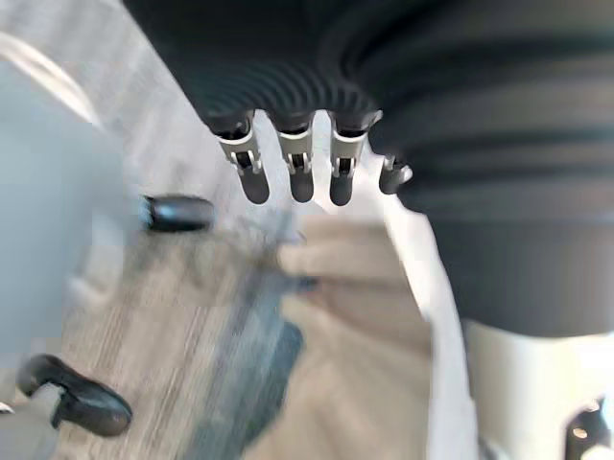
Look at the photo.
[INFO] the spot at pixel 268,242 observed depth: 632 mm
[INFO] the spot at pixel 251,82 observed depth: 73 mm
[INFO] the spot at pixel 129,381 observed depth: 537 mm
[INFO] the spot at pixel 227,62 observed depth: 67 mm
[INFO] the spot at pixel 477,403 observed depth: 74 mm
